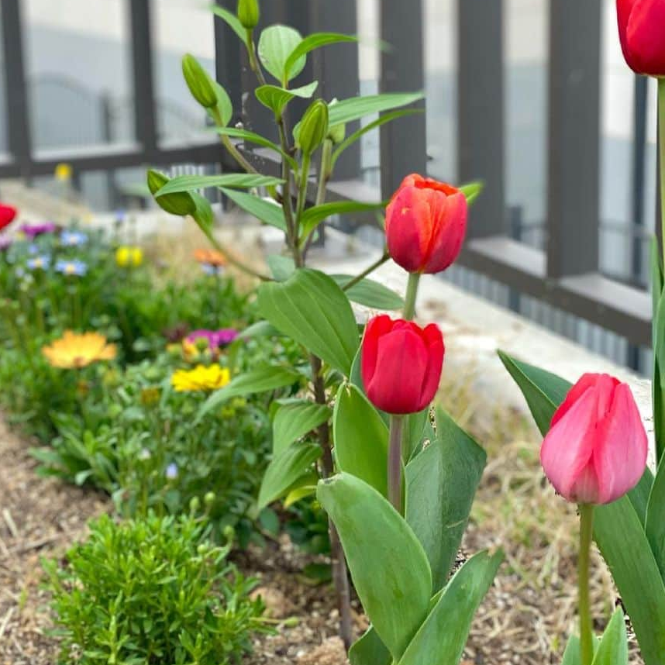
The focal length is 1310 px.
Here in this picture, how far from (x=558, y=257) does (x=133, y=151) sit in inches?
62.6

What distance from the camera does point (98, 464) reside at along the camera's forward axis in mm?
2072

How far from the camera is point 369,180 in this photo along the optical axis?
207 centimetres

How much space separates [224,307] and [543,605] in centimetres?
102

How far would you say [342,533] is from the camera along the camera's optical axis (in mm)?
1064

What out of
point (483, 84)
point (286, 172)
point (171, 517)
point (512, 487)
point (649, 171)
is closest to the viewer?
point (286, 172)

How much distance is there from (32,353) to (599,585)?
121cm

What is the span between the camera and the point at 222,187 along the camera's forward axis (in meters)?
1.47

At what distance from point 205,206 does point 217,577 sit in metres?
0.47

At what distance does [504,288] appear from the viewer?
155 inches

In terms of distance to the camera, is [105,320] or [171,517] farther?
[105,320]

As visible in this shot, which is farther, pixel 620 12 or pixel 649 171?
pixel 649 171

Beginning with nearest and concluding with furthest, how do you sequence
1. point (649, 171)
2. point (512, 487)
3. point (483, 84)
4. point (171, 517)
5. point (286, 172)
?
point (286, 172)
point (171, 517)
point (512, 487)
point (483, 84)
point (649, 171)

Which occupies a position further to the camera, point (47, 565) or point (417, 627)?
point (47, 565)

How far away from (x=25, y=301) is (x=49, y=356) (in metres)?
0.48

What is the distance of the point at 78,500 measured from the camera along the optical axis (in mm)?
2165

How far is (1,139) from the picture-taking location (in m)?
12.1

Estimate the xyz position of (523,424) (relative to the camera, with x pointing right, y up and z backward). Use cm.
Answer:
(36, -17, -243)

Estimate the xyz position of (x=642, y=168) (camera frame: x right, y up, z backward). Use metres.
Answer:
(0.95, 0.50, -3.99)

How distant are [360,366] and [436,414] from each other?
3.2 inches

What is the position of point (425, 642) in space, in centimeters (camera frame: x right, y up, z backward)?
(8, -25, -107)

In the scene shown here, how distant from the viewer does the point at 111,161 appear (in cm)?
366

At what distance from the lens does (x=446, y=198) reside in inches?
44.9
